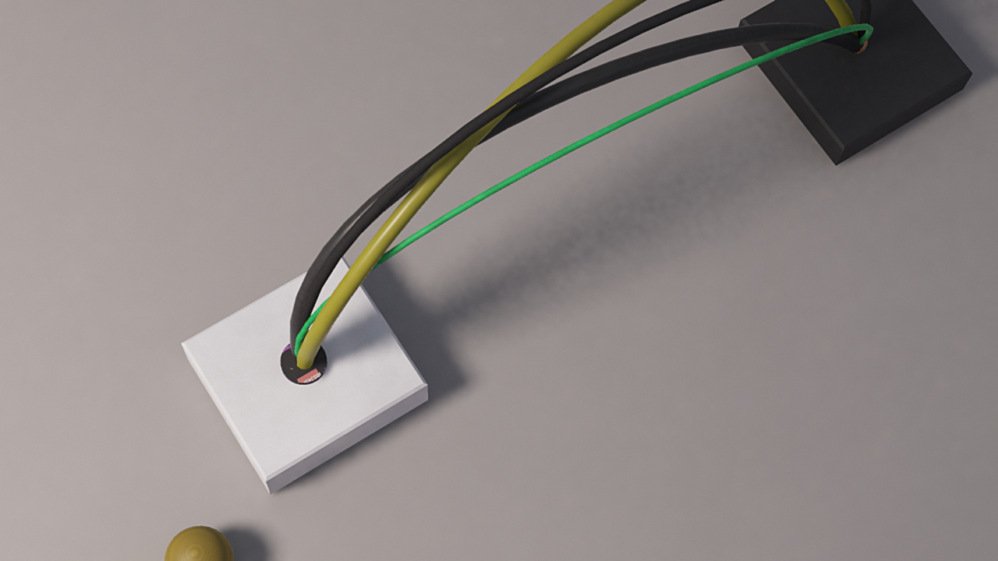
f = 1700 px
Prompt: distance camera the spot at pixel column 358, row 329
(in cm)
Response: 110.1 cm

Prompt: Measured from the camera, is the spot at pixel column 809, row 70 farther than the spot at pixel column 448, row 149?
Response: yes

Prompt: From where the camera stands, is the spot at pixel column 549, row 81 or the spot at pixel column 794, row 81 closer?
Response: the spot at pixel column 549, row 81

Prompt: Can you measure the spot at pixel column 809, row 70 to the spot at pixel column 549, row 81, in cm?
Response: 30.2 cm

Prompt: Is the spot at pixel column 270, row 105 more distant from the camera than 290 cm?
Response: no

Prompt: If I'm looking through this camera, how far away is the spot at pixel column 748, row 15, in cm?
Response: 120.9 cm

Prompt: Estimate the distance that separates the spot at pixel column 794, row 81 and the spot at pixel column 448, row 149. (in cm)
Response: 33.7 cm

